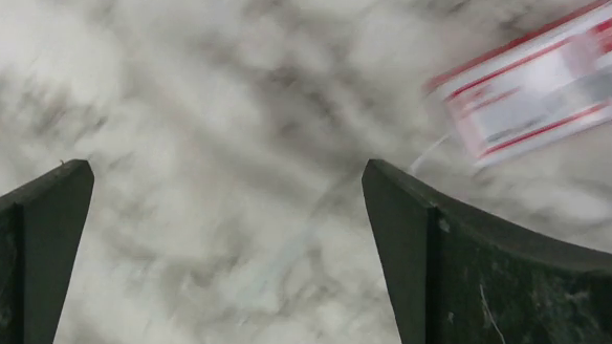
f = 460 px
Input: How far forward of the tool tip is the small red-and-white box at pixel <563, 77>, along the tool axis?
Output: about 2.5cm
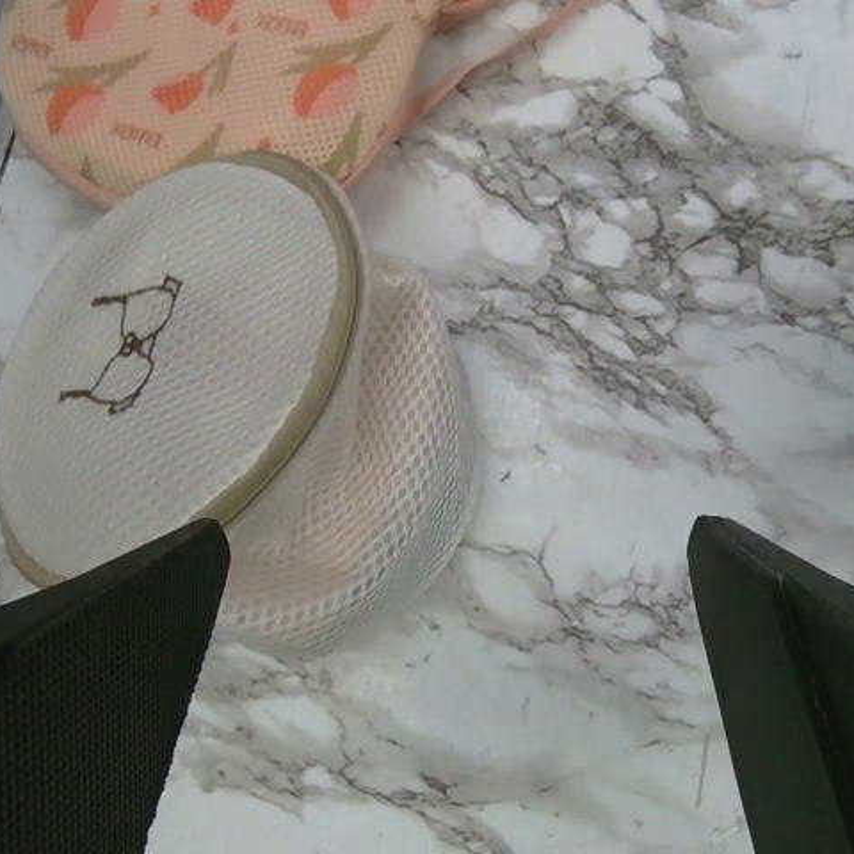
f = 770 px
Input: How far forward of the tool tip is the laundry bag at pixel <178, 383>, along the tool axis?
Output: about 9.0cm
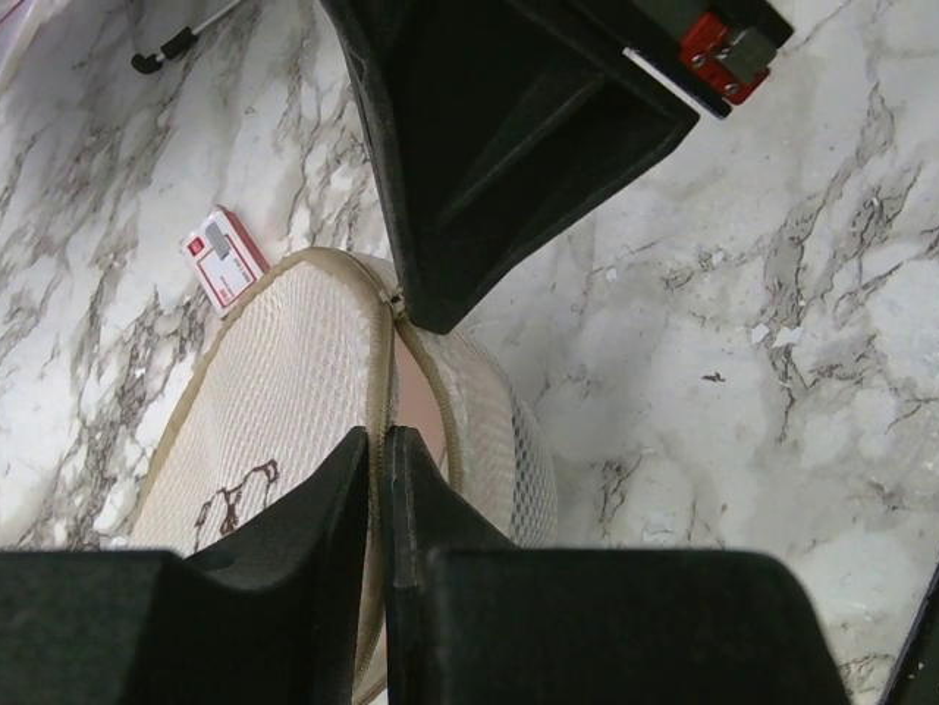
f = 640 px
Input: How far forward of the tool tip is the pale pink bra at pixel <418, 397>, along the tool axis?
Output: about 1.6cm
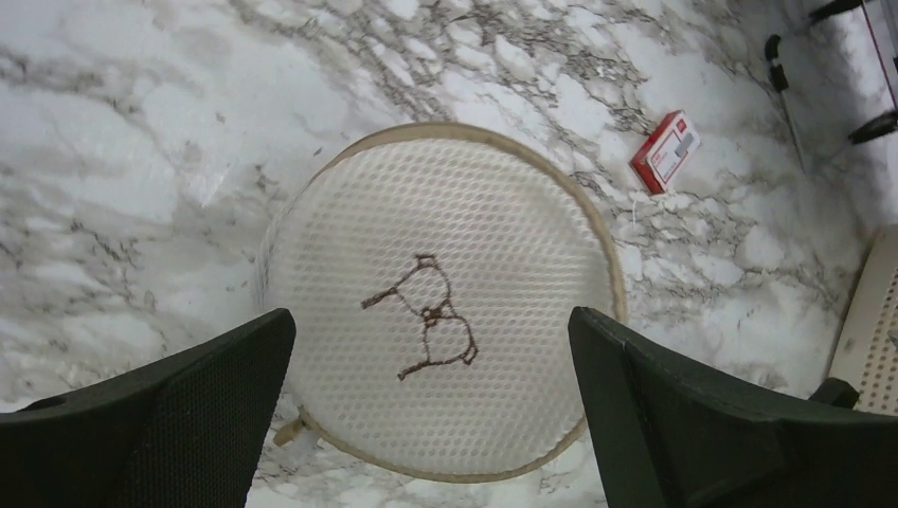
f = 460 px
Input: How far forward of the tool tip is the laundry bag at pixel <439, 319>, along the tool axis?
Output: about 3.1cm
